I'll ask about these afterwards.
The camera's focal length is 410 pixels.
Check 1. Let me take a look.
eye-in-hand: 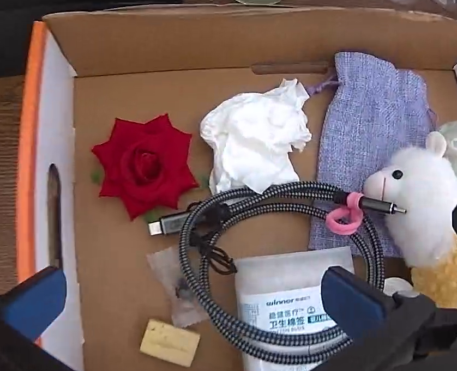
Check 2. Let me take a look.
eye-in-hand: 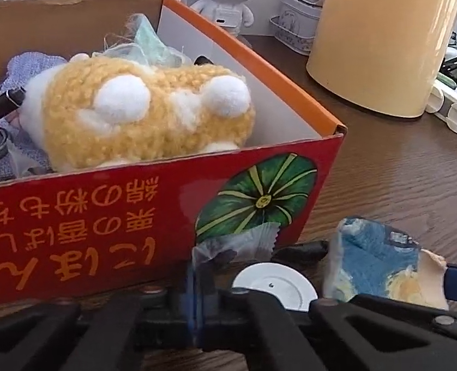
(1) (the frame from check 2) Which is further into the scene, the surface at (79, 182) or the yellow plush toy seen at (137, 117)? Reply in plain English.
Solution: The yellow plush toy seen at (137, 117), I'd say.
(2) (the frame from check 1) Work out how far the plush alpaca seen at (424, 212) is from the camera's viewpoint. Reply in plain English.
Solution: Roughly 211 mm.
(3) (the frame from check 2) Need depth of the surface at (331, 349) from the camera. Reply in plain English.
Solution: Estimated at 81 mm.
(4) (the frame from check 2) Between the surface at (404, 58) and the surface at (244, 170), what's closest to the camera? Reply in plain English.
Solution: The surface at (244, 170) is closer to the camera.
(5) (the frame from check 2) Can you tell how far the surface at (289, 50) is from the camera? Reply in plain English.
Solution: 481 mm from the camera.
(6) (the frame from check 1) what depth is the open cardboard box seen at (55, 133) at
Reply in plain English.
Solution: The open cardboard box seen at (55, 133) sits about 215 mm away.
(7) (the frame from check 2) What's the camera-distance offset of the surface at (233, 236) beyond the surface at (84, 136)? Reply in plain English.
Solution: Close to 28 mm.
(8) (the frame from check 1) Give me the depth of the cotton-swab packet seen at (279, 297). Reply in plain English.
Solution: Roughly 203 mm.
